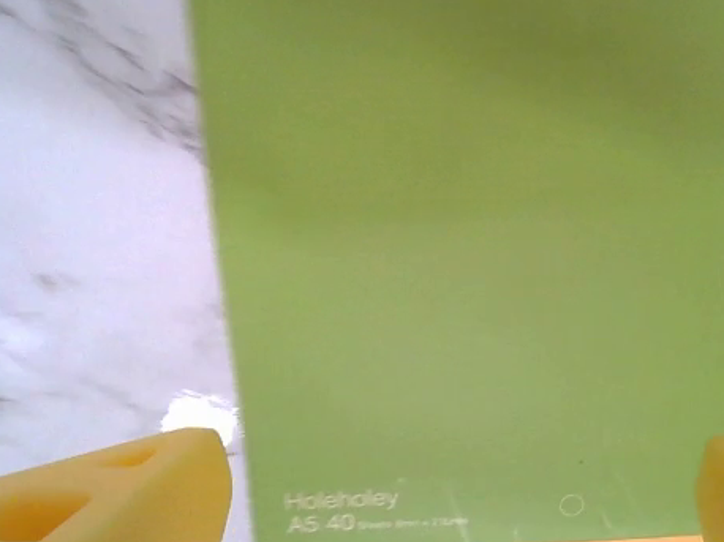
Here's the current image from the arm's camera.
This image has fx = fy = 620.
- jaw tip to the green cover at (x=555, y=228) distance (cm): 7
